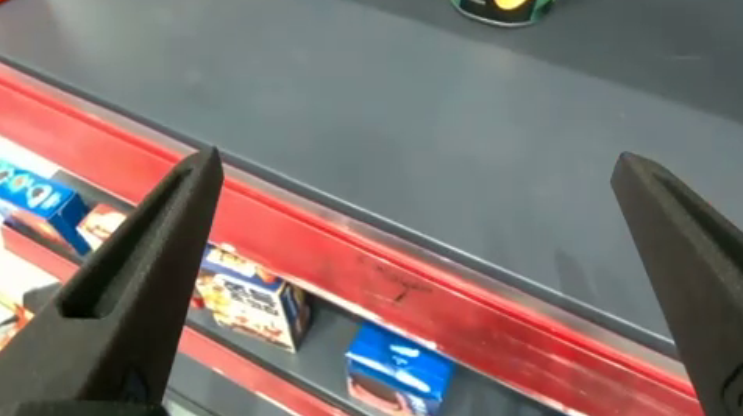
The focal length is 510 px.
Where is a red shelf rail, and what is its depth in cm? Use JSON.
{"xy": [583, 370], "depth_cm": 23.1}
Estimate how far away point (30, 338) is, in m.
0.072
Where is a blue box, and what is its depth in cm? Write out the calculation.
Pixel: (398, 374)
Endpoints: (347, 351), (442, 398)
Span in pixels = sqrt((442 - 347)^2 + (398 - 351)^2) = 106 px
True span ≈ 9.0 cm
Depth = focal length * true span / span in pixels = 510 * 9.0 / 106 = 43.3 cm
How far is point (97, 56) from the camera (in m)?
0.298
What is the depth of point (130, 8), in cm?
32.6
